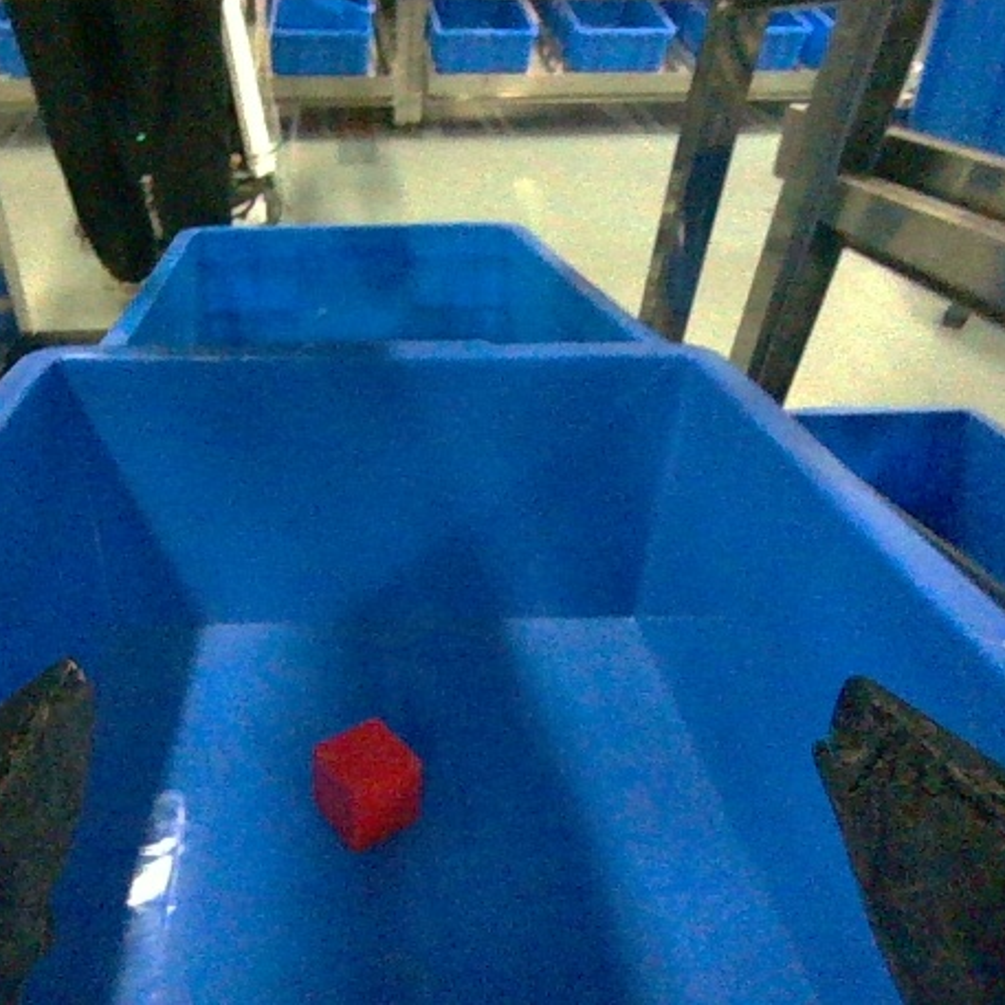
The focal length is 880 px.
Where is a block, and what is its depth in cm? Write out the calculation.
Location: (368, 781)
Edges: (339, 735), (398, 830)
Span in pixels = sqrt((398 - 339)^2 + (830 - 735)^2) = 112 px
Actual span: about 4.9 cm
Depth = focal length * actual span / span in pixels = 880 * 4.9 / 112 = 38.5 cm
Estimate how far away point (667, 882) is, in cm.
37.7
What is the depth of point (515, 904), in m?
0.37
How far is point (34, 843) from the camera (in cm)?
8.8
